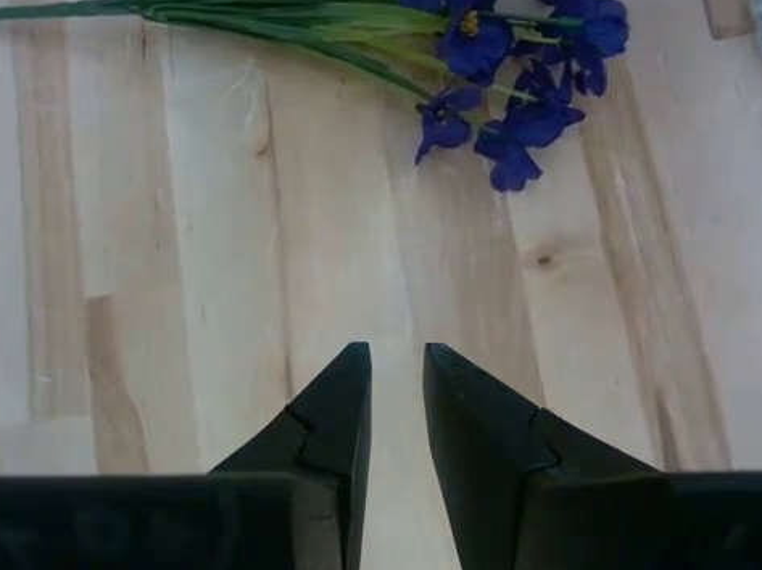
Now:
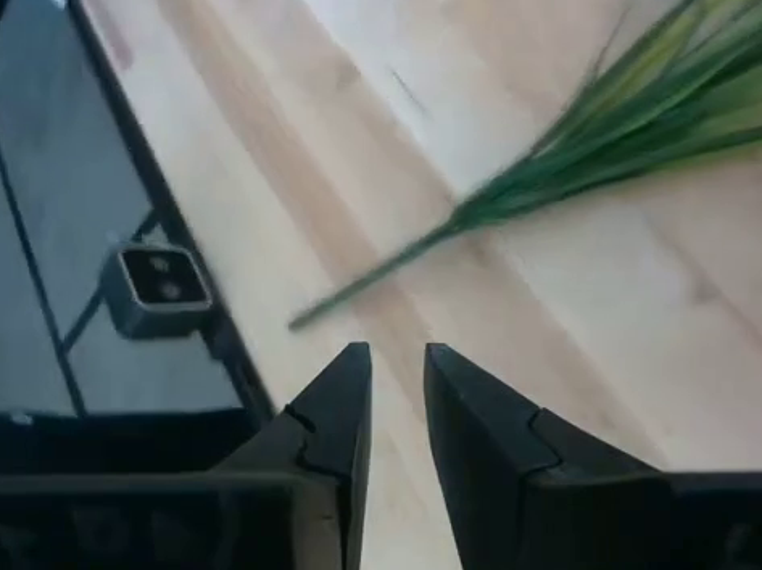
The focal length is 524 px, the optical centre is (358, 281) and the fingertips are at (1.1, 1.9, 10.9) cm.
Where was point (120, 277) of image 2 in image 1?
out of view
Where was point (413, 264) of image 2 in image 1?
[86, 20]
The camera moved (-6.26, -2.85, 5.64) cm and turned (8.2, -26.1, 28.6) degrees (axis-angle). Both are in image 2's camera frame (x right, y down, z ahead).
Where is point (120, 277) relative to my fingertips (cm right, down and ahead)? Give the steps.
Match in image 1: out of view, so can't triangulate
Depth by eye ≈ 26.6 cm
Right of the camera = (x - centre x) * depth / focal length = (120 - 358) * 26.6 / 524 = -12.1 cm
Down from the camera = (y - centre y) * depth / focal length = (277 - 281) * 26.6 / 524 = -0.2 cm
Offset = (right, down, depth) - fingertips = (-12.1, -0.2, 26.6) - (1.1, 1.9, 10.9) = (-13.2, -2.1, 15.7) cm
Between the fingers? no
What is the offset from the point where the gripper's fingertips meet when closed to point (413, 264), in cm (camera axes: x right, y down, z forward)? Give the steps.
Match in image 1: (86, 20)
Lens distortion: small
Without the rotation = (86, 20) rotated by (-8.2, 26.1, -28.6) degrees = (287, 214)
Disparity in x = 287 - 413 = -126 px
Pixels from centre = 287 - 358 = -71 px
Depth = (focal length * move right - pixels from centre * move ahead) / disparity = (524 * (-6.26) - (-71) * 5.64) / (-126) = (-3280.24 - (-400.44)) / (-126) = -2879.8 / (-126) = 22.9 cm
Right of the camera = (x - centre x) * depth / focal length = (413 - 358) * 22.9 / 524 = 2.4 cm
Down from the camera = (y - centre y) * depth / focal length = (264 - 281) * 22.9 / 524 = -0.7 cm
Offset = (right, down, depth) - fingertips = (2.4, -0.7, 22.9) - (1.1, 1.9, 10.9) = (1.3, -2.6, 12.0) cm
Between the fingers? no
